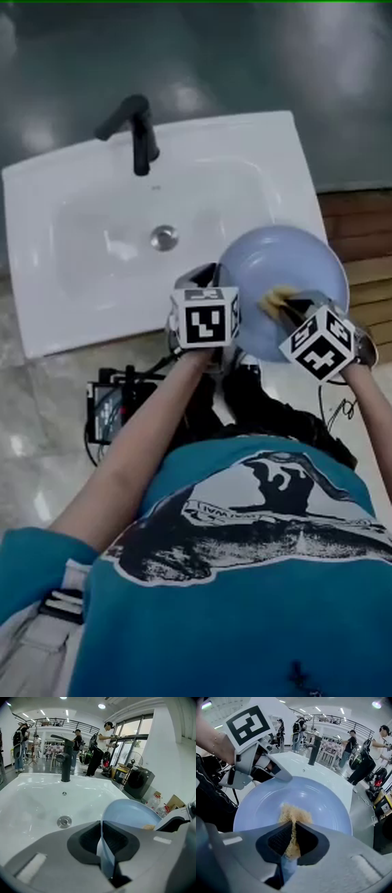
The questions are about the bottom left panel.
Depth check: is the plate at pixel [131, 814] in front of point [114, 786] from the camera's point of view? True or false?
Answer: true
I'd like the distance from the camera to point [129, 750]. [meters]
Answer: 2.319m
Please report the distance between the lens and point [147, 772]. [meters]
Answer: 1.094m
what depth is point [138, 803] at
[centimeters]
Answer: 18.5cm
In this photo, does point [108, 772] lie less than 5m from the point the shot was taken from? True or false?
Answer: true
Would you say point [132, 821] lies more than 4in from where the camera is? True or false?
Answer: true
